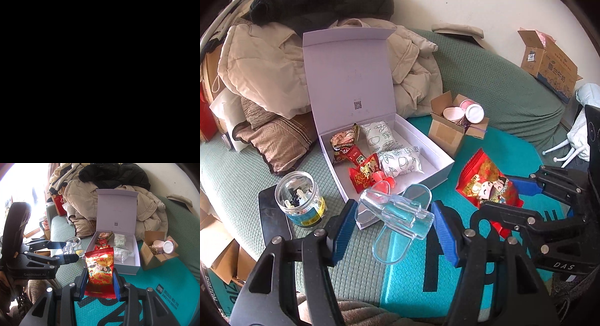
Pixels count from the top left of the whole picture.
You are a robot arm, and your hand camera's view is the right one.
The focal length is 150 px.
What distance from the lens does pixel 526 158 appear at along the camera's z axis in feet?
1.515

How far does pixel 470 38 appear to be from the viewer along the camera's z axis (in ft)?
1.284

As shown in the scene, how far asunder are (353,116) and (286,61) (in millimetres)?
231

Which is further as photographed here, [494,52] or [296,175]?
[494,52]

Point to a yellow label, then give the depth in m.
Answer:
(320, 208), 0.228 m

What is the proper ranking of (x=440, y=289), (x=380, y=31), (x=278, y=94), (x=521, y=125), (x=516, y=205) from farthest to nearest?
1. (x=521, y=125)
2. (x=380, y=31)
3. (x=278, y=94)
4. (x=440, y=289)
5. (x=516, y=205)

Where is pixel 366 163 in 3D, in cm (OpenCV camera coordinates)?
(-5.5, 0.6, 29.9)

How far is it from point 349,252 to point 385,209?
0.584ft

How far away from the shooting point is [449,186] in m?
0.338

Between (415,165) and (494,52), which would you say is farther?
(494,52)

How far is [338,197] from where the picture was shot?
0.289 metres

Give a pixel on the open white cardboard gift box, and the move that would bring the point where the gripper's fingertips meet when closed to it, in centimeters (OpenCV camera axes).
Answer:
[440, 161], offset (10.3, -3.5, 21.0)

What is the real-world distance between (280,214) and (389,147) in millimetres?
291

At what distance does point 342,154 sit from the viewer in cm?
32.6

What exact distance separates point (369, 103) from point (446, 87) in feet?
1.205

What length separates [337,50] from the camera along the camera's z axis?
27.6 cm

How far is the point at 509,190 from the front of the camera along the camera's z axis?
0.112 metres

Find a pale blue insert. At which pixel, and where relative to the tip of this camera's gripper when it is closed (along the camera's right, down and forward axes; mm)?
[398, 213], offset (2, 2, -27)

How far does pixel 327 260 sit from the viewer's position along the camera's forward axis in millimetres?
62

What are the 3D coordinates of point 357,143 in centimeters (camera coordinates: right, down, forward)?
(-9.5, -4.4, 38.3)
